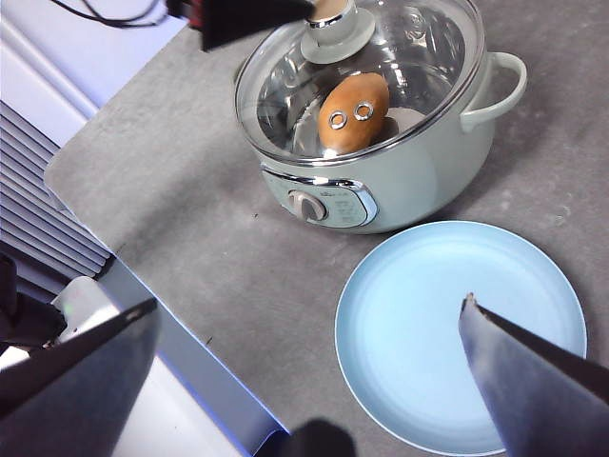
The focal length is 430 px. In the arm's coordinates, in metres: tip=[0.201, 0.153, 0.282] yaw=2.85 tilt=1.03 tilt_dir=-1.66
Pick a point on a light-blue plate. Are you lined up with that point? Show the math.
Light-blue plate: pixel (402, 361)
Where the gripper would land, going straight down: (412, 448)
Error right in the picture ≈ 0.000 m
Error up in the picture ≈ 0.071 m
Picture right, in the arm's axes = (cos(yaw), sin(yaw)) = (cos(2.85), sin(2.85)) = (-0.958, 0.287)
Picture up, in the arm's axes = (-sin(yaw), cos(yaw)) = (-0.287, -0.958)
Move = error right × picture right + error up × picture up = 0.000 × (-0.958, 0.287) + 0.071 × (-0.287, -0.958) = (-0.020, -0.068) m
New position = tip + move = (0.201, 0.153) + (-0.020, -0.068) = (0.181, 0.085) m
Length of the move = √((-0.020)² + (-0.068)²) = 0.071 m
Lined up (within 0.02 m)? 0.071 ≥ 0.02, so no
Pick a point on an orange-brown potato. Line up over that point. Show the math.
Orange-brown potato: pixel (368, 88)
Where the gripper would land, going straight down: (412, 448)
Error right in the picture ≈ 0.010 m (as if seen from straight overhead; perspective puts the point's pixel left of the landing spot)
Error up in the picture ≈ 0.306 m
Picture right, in the arm's axes = (cos(yaw), sin(yaw)) = (cos(2.85), sin(2.85)) = (-0.958, 0.287)
Picture up, in the arm's axes = (-sin(yaw), cos(yaw)) = (-0.287, -0.958)
Move = error right × picture right + error up × picture up = 0.010 × (-0.958, 0.287) + 0.306 × (-0.287, -0.958) = (-0.097, -0.290) m
New position = tip + move = (0.201, 0.153) + (-0.097, -0.290) = (0.104, -0.137) m
Length of the move = √((-0.097)² + (-0.290)²) = 0.306 m
Already lined up (within 0.02 m)? 0.306 ≥ 0.02, so no
